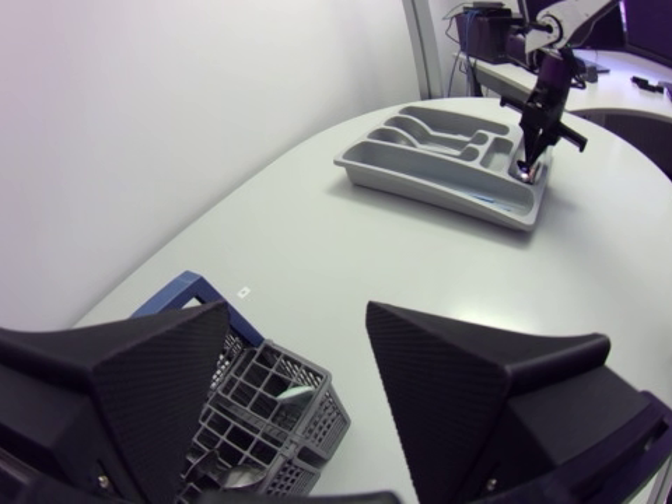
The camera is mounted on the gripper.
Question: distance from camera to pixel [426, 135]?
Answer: 62.1 centimeters

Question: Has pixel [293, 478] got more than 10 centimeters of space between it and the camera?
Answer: yes

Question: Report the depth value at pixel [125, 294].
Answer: 49.9 centimeters

